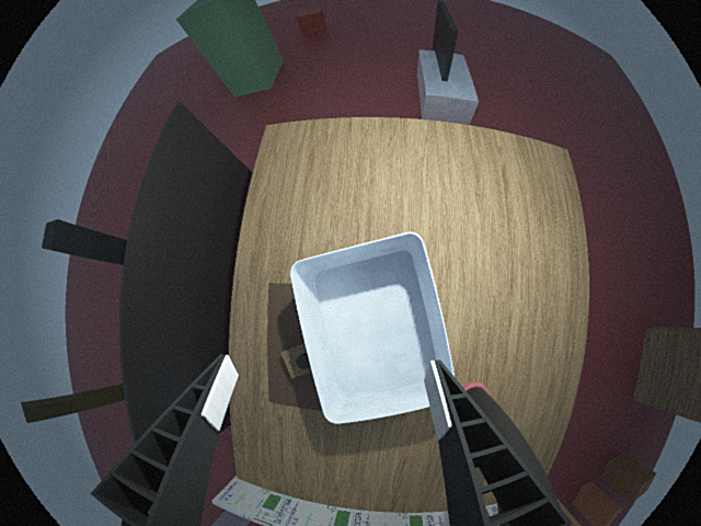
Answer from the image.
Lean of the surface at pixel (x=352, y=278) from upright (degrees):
90°
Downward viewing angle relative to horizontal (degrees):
79°
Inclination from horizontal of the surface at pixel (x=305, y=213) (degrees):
0°
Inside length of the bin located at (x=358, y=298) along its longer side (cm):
33 centimetres
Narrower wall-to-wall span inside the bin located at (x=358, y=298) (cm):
26 centimetres
